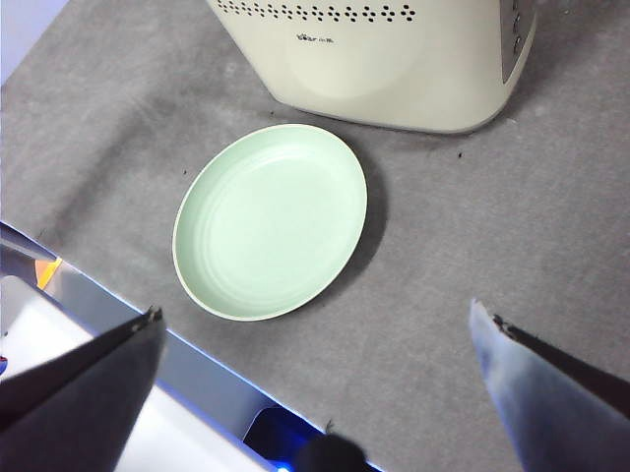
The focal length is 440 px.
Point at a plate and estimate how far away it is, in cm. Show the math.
Position in the image: (271, 221)
Endpoints: (193, 299), (347, 145)
Apparent size = √((347 - 193)² + (299 - 145)²) = 218 px
Real size ≈ 20.0 cm
Depth = focal length · real size / apparent size = 440 · 20.0 / 218 = 40.4 cm
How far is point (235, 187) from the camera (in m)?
0.466
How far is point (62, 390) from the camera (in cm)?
8.3
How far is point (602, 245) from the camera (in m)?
0.320
